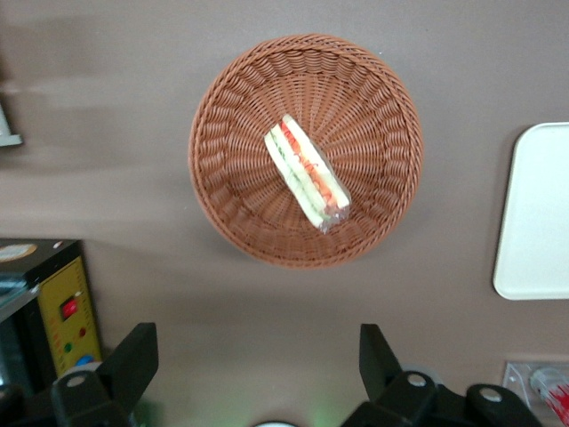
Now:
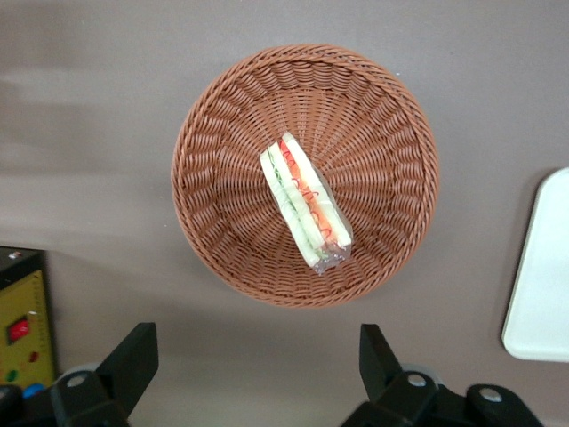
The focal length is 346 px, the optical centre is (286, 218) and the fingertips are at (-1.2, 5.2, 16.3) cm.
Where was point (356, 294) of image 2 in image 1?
[358, 252]
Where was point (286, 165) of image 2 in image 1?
[288, 143]
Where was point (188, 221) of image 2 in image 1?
[206, 200]
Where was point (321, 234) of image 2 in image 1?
[322, 198]
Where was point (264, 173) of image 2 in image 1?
[269, 152]
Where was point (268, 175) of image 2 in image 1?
[273, 153]
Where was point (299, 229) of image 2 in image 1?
[303, 196]
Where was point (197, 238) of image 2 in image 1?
[216, 215]
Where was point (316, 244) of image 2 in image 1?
[319, 207]
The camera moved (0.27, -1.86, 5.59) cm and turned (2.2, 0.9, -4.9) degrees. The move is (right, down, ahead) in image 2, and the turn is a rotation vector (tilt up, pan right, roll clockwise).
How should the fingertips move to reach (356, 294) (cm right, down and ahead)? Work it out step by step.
Same point in image 1: (358, 252)
Lens distortion: small
Without the rotation = (358, 252) rotated by (-2.2, -0.9, 4.9) degrees = (349, 271)
Disparity in y = 271 - 294 = -23 px
Pixels from centre = 271 - 218 = 53 px
Depth = (focal length * move down - pixels from centre * move ahead) / disparity = (346 * (-1.86) - 53 * 5.59) / (-23) = (-643.56 - 296.27) / (-23) = -939.83 / (-23) = 40.9 cm
Right of the camera = (x - centre x) * depth / focal length = (356 - 286) * 40.9 / 346 = 8.3 cm
Down from the camera = (y - centre y) * depth / focal length = (294 - 218) * 40.9 / 346 = 9.0 cm
Offset = (right, down, depth) - fingertips = (8.3, 9.0, 40.9) - (-1.2, 5.2, 16.3) = (9.5, 3.8, 24.6) cm
If I closed now, would that point be between the fingertips? no
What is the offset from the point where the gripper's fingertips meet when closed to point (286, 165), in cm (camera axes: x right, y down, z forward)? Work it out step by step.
Same point in image 1: (288, 143)
Lens distortion: small
Without the rotation = (288, 143) rotated by (-2.2, -0.9, 4.9) degrees = (288, 157)
Disparity in y = 157 - 165 = -8 px, too small to triangulate
Estimated depth: about 36.9 cm
Right of the camera = (x - centre x) * depth / focal length = (286 - 286) * 36.9 / 346 = 0.0 cm
Down from the camera = (y - centre y) * depth / focal length = (165 - 218) * 36.9 / 346 = -5.7 cm
Offset = (right, down, depth) - fingertips = (0.0, -5.7, 36.9) - (-1.2, 5.2, 16.3) = (1.2, -10.9, 20.6) cm
If I closed now, would that point be between the fingertips? no
